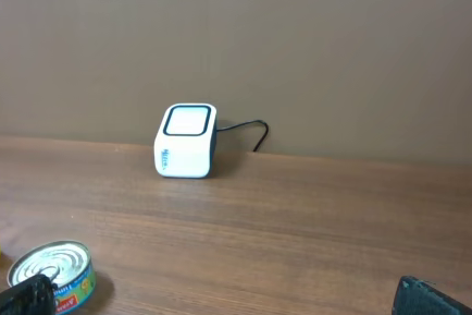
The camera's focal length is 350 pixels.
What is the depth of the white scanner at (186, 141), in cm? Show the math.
Physical size ≈ 9.4 cm
Endpoints: (154, 141), (214, 141)
Apparent size = 214 - 154 = 60 px
Depth = focal length * physical size / apparent size = 350 * 9.4 / 60 = 54.8 cm
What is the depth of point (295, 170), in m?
0.572
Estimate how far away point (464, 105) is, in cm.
54.0
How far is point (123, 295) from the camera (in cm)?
34.1
